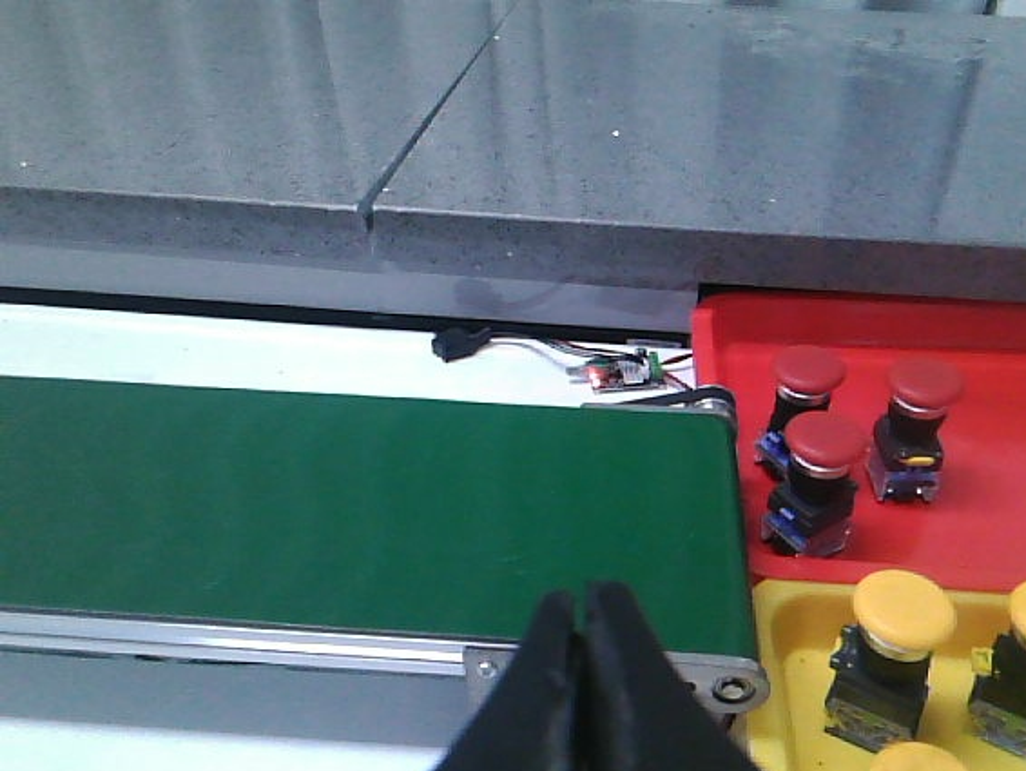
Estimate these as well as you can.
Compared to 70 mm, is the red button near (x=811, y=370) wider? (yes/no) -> no
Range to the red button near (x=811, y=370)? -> roughly 463 mm
